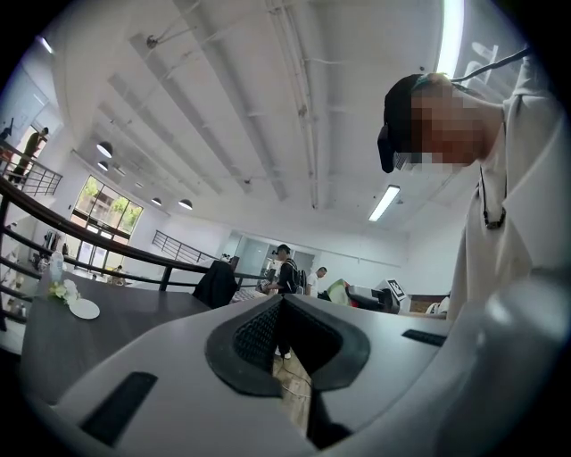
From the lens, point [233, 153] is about 3.30 m away.
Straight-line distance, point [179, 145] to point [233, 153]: 1.97 m.
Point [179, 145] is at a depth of 3.24 m.
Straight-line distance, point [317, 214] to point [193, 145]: 4.40 m.
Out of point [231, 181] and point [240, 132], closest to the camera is point [240, 132].
